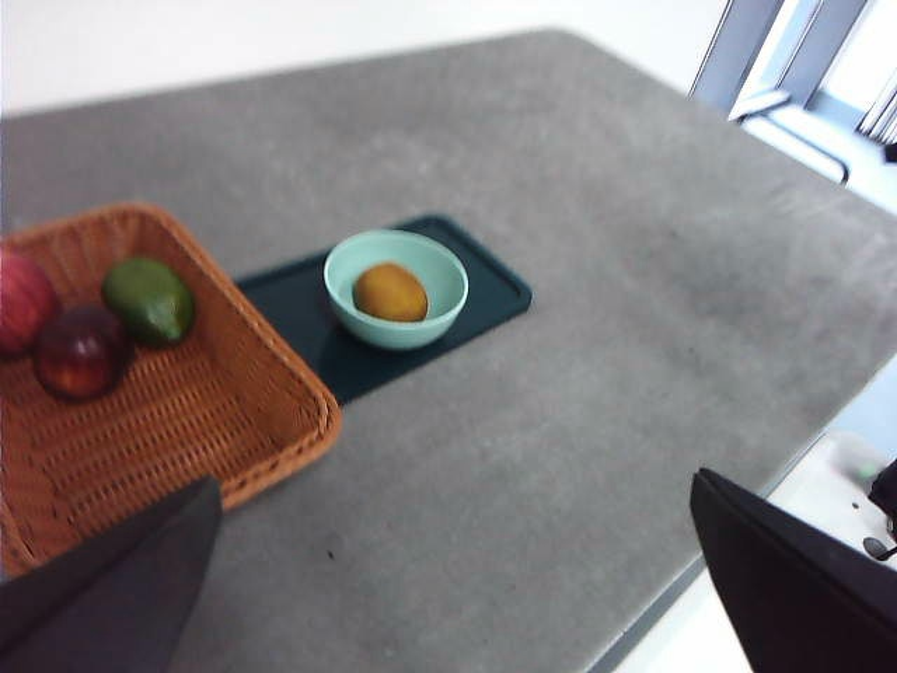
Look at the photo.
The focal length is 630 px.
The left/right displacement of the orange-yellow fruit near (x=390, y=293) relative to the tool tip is six centimetres to the left.
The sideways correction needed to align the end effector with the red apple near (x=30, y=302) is twenty-nine centimetres to the left.
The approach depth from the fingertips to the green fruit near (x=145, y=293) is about thirty-four centimetres.
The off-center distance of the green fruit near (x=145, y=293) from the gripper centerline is twenty-three centimetres to the left.
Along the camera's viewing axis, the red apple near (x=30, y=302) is forty-four centimetres out.
